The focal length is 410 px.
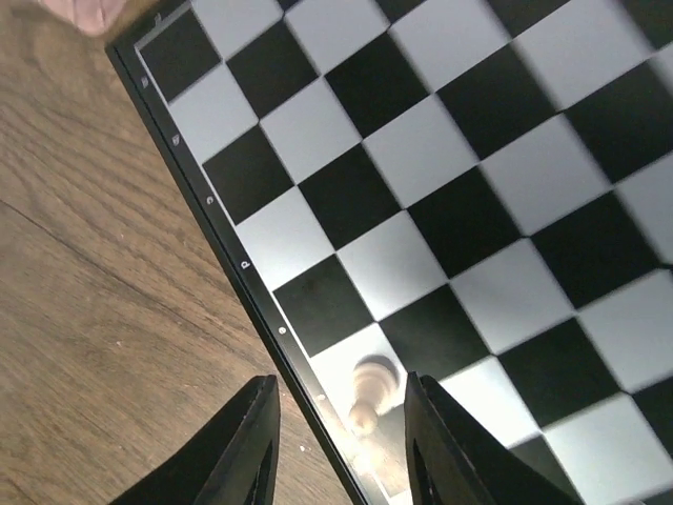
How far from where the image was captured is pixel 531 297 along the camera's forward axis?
0.15m

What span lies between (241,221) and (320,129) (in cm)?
5.0

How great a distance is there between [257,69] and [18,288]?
179 millimetres

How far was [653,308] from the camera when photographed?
0.451ft

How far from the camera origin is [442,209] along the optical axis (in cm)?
15.3

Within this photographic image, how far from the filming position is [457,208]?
152mm

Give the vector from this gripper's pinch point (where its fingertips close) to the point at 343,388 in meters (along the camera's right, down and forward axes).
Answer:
(0.002, 0.020, 0.068)

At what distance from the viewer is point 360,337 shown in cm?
16.1

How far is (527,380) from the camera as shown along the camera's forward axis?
14.7cm

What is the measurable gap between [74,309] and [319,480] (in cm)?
15.2

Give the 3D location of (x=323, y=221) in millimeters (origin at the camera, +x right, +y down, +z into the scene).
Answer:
(-4, -12, 164)

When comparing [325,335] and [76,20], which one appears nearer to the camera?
[325,335]

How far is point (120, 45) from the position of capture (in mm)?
188

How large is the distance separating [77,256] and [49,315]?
37 millimetres

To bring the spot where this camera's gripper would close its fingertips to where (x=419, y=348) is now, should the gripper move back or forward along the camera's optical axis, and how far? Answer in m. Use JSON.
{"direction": "forward", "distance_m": 0.061}

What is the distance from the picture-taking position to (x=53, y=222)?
0.22 meters

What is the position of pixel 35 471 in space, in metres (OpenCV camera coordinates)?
(-0.163, 0.120, 0.222)

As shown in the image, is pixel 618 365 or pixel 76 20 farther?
pixel 76 20

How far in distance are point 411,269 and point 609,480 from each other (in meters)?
0.10

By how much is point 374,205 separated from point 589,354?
93 mm

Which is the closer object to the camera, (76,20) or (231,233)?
(231,233)

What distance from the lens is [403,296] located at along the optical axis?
157 mm

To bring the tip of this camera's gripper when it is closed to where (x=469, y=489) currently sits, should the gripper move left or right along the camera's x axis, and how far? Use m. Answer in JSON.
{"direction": "right", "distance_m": 0.017}

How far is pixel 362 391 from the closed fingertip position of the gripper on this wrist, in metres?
0.05

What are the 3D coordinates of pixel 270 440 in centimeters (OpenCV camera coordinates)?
(-1.4, 4.2, 9.1)
